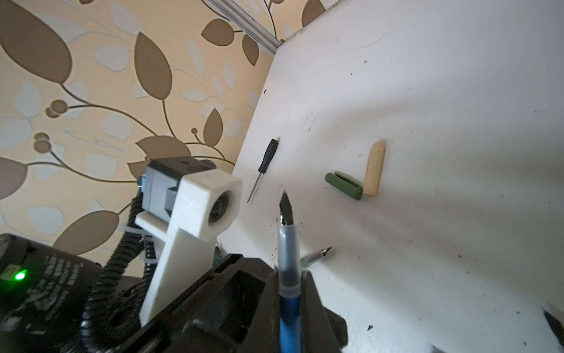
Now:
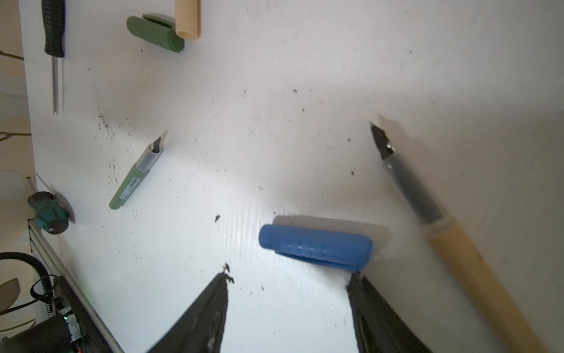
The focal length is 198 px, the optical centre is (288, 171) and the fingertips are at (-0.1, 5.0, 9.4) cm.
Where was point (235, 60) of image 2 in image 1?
[404, 218]
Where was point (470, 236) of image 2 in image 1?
out of view
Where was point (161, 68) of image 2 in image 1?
[339, 203]
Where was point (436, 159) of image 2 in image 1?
out of view
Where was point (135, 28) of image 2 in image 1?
[331, 180]
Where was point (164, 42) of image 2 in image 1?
[351, 194]
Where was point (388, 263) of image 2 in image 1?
out of view
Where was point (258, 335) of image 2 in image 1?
out of view
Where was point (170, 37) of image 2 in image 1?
[357, 192]
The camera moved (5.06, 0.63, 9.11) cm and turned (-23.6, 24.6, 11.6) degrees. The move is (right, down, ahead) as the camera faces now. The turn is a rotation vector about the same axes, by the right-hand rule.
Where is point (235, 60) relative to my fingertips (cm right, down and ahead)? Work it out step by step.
In image 1: (404, 218)
Lens distortion: small
Corrected for the turn = (404, 218) rotated by (23.6, -24.6, -11.6) degrees = (306, 121)
Parallax in x = 306 - 235 = 71 px
Pixels from centre = 306 - 288 = 18 px
Depth = (focal length × move right - pixels from centre × move ahead) / parallax = (198 × 5.06 - 18 × 9.11) / 71 = (1001.88 - 163.98) / 71 = 837.9 / 71 = 11.8 cm
Right of the camera ≈ -3.2 cm
Down from the camera ≈ -6.2 cm
From the fingertips = (right, down, depth) - fingertips = (-3.2, -6.2, 11.8) - (-0.1, 5.0, 9.4) = (-3.1, -11.2, 2.4) cm
Between the fingers? no
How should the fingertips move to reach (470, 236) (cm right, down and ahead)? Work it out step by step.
In image 1: out of view, so can't triangulate
Estimated depth ≈ 7.5 cm
Right of the camera ≈ 6.8 cm
Down from the camera ≈ 2.3 cm
From the fingertips = (right, down, depth) - fingertips = (6.8, 2.3, 7.5) - (-0.1, 5.0, 9.4) = (6.9, -2.7, -1.9) cm
Between the fingers? no
